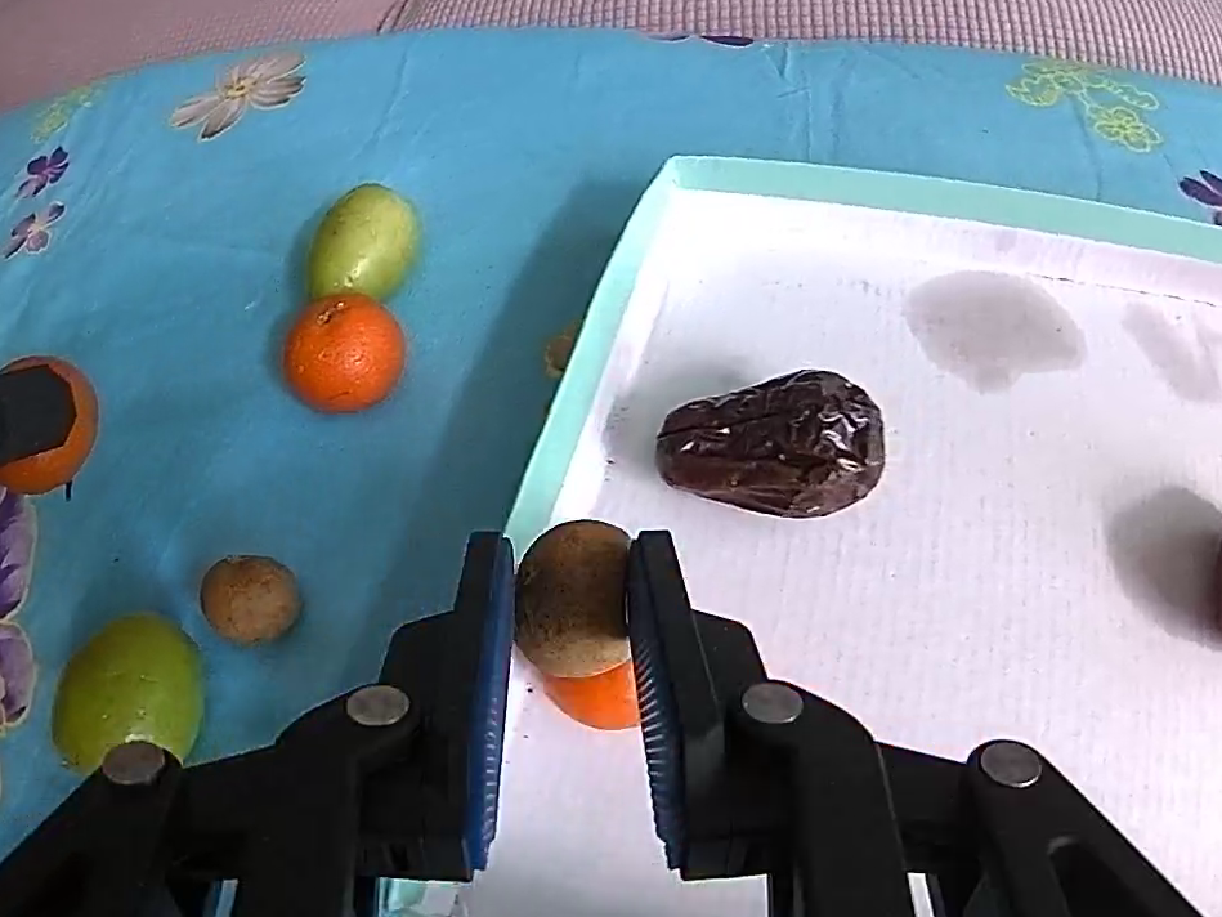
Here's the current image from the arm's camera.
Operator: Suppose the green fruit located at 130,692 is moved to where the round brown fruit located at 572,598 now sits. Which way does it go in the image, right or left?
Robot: right
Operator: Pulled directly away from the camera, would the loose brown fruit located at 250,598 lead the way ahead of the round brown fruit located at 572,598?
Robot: yes
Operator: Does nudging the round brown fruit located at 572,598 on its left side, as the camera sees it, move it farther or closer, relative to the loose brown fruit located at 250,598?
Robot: farther
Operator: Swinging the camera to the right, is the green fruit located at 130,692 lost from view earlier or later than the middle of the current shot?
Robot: earlier
